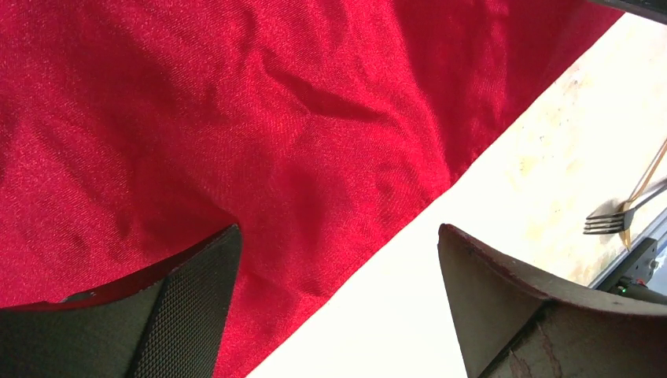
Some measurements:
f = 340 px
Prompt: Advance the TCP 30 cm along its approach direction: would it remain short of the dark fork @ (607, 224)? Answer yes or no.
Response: no

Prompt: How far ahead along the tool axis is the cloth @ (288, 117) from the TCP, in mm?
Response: 39 mm

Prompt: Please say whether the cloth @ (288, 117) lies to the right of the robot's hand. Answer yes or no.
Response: no

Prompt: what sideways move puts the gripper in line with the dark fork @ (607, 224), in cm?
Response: 27.2 cm right

